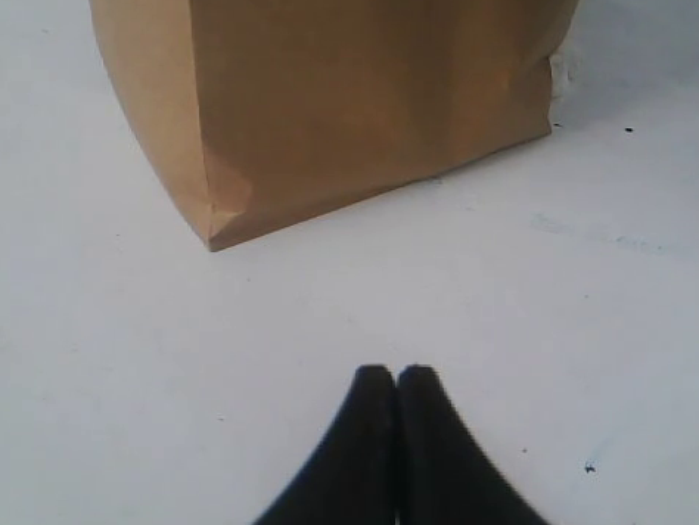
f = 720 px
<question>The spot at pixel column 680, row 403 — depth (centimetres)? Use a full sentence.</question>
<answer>The spot at pixel column 680, row 403 has a depth from the camera of 28.9cm.</answer>
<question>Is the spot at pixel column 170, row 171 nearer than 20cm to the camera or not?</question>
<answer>no</answer>
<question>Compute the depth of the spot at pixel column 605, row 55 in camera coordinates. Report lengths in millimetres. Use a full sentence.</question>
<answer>Seen from the camera, the spot at pixel column 605, row 55 lies at a depth of 491mm.</answer>
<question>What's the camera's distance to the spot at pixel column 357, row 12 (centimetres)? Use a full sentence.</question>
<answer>The spot at pixel column 357, row 12 sits 25.1cm from the camera.</answer>
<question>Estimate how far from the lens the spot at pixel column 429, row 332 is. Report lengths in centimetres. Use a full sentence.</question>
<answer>Relative to the camera, the spot at pixel column 429, row 332 sits at a depth of 29.9cm.</answer>
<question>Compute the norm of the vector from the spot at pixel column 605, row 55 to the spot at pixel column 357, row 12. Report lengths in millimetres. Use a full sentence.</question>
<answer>Measured in 3D, the distance from the spot at pixel column 605, row 55 to the spot at pixel column 357, row 12 is 302mm.</answer>
